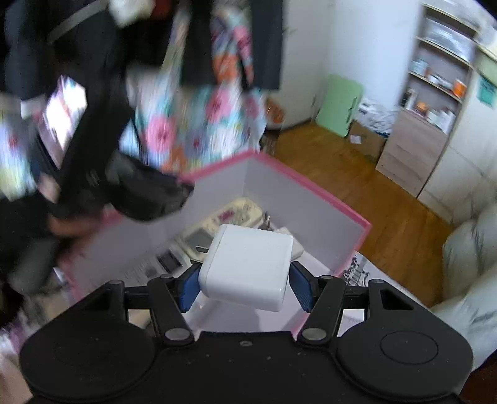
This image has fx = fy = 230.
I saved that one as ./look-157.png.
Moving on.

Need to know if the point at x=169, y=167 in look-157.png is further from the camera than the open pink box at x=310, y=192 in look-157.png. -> yep
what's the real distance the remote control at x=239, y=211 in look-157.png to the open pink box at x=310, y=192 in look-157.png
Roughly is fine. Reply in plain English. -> I get 13 cm.
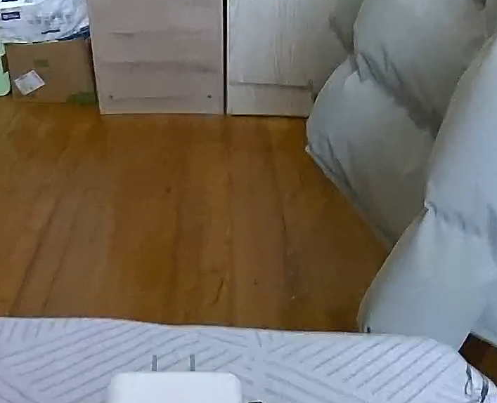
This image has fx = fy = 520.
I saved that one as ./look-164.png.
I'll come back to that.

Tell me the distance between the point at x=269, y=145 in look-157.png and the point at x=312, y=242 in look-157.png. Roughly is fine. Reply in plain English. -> Straight line: 130 cm.
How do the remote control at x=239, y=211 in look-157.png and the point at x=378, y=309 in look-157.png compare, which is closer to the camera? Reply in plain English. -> The point at x=378, y=309 in look-157.png, I think.
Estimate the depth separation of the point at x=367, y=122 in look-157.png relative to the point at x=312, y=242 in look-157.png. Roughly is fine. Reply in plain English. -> 139 cm behind.
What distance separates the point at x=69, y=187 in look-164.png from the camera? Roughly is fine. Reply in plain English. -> Close to 147 cm.
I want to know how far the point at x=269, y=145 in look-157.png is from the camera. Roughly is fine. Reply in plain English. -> I'd estimate 153 cm.
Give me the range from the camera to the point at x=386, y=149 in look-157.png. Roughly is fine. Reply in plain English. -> Approximately 161 cm.
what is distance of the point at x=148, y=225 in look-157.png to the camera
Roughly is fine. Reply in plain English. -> 27 cm, roughly.
